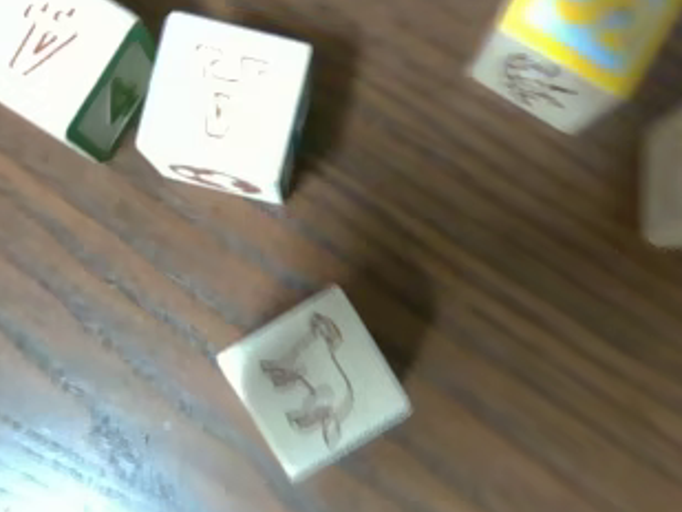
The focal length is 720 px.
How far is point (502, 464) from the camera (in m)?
0.179
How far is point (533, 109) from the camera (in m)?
0.174
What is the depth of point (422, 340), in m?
0.178
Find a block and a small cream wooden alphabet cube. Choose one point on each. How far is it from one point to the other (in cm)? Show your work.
Block: at (310, 374), depth ≈ 14.7 cm
Small cream wooden alphabet cube: at (49, 47), depth ≈ 14.3 cm
Difference in the image plane ≈ 8.4 cm
Depth difference = 14.7 - 14.3 = 0.4 cm
Distance = sqrt(difference in the image plane^2 + depth difference^2) = sqrt(8.4^2 + 0.4^2) = 8.4 cm
